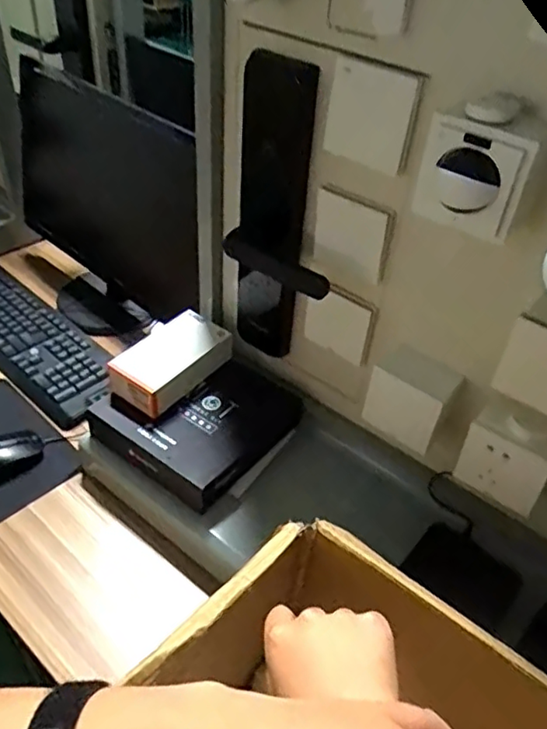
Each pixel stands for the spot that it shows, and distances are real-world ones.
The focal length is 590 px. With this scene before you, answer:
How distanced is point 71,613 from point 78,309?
0.59 metres

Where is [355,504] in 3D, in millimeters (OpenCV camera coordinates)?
(117, 199, 836)

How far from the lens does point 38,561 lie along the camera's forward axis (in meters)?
0.76

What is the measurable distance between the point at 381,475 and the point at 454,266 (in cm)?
32.0

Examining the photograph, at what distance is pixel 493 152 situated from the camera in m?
0.45

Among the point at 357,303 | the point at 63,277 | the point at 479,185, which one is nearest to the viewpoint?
the point at 479,185

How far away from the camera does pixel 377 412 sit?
2.202 feet

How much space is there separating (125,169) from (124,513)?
0.79 m

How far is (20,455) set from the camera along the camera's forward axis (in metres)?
0.83

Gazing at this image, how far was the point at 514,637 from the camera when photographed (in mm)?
640

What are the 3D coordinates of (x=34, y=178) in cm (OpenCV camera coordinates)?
(-46.1, -35.9, 115.1)

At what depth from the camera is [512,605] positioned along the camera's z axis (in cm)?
65.6

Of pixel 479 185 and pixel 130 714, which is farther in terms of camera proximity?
pixel 479 185

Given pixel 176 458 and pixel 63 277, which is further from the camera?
pixel 63 277

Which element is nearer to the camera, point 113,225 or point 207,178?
point 207,178

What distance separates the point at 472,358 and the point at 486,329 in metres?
0.04

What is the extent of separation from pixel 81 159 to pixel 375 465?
0.84m

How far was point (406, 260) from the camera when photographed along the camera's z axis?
0.65 metres

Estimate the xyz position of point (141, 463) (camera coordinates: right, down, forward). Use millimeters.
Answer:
(-173, 130, 771)

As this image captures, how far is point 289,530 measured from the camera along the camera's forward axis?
507 millimetres

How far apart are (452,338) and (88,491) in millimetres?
530

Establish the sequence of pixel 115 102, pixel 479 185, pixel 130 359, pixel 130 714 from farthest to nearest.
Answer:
pixel 115 102 → pixel 130 359 → pixel 479 185 → pixel 130 714

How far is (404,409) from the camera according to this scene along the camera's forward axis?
64.6cm
